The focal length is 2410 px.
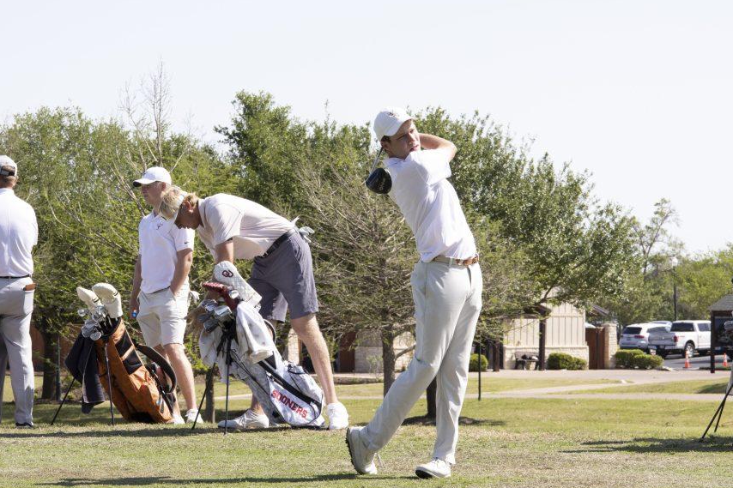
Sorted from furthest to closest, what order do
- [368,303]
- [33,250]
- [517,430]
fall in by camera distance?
[33,250], [368,303], [517,430]

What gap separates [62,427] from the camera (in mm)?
20977

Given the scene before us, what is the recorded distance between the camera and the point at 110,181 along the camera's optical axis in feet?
235

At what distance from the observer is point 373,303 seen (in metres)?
59.1

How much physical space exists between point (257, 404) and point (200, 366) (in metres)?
41.1

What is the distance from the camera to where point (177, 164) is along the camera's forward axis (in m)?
58.9

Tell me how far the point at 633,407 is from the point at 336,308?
10.8 meters

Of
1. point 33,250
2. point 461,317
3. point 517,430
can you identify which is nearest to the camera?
point 461,317

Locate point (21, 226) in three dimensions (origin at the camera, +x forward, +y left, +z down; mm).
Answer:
(19995, 2869, -143)

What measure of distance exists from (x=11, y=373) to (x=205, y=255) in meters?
35.5

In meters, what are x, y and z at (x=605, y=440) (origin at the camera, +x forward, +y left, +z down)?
(17.67, -1.75, 1.44)

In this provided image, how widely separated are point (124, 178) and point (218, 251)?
47386mm

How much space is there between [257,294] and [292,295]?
0.33 m

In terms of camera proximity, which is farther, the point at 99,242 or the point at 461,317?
the point at 99,242

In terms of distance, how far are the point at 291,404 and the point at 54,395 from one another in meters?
61.6

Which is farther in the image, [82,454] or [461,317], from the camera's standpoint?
[82,454]

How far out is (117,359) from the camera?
65.9 ft

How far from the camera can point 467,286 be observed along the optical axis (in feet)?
42.5

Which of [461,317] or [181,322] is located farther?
[181,322]

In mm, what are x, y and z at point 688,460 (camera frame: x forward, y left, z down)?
(14871, -1987, 1333)

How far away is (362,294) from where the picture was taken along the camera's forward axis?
59.4 m

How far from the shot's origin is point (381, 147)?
13.3 meters

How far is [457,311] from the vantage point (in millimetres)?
12878
